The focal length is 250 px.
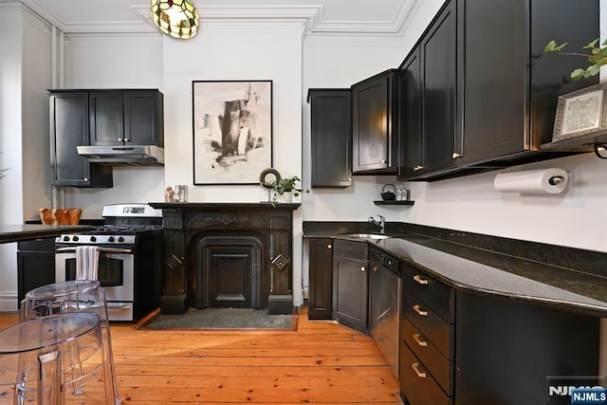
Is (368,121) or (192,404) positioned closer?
(192,404)

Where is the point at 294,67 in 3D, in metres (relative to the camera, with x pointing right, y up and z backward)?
(-0.11, 1.68, -3.18)

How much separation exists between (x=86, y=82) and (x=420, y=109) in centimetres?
428

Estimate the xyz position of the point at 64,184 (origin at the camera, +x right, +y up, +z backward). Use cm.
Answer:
(-297, 22, -316)

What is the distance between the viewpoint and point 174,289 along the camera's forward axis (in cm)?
302

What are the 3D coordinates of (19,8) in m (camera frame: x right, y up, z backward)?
(-3.31, 2.27, -2.97)

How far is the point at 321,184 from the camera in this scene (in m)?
3.09

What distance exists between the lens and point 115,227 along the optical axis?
3117 millimetres

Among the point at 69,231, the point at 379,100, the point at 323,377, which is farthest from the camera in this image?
the point at 379,100

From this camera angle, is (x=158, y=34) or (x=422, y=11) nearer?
(x=422, y=11)

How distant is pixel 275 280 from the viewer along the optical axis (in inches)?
119

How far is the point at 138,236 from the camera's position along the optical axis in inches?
111

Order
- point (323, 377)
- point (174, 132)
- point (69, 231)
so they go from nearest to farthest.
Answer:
point (69, 231) → point (323, 377) → point (174, 132)

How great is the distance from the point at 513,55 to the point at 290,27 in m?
2.68

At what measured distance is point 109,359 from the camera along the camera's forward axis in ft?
5.19

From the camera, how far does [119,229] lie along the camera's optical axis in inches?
116

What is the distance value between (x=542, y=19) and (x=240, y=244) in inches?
120

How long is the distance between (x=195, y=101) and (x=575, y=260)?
11.9 feet

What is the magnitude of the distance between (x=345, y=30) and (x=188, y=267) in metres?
3.61

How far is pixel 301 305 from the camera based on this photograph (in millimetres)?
3207

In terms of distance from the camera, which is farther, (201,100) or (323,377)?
(201,100)

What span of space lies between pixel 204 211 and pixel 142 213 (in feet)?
3.02

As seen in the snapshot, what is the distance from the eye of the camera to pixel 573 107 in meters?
1.03
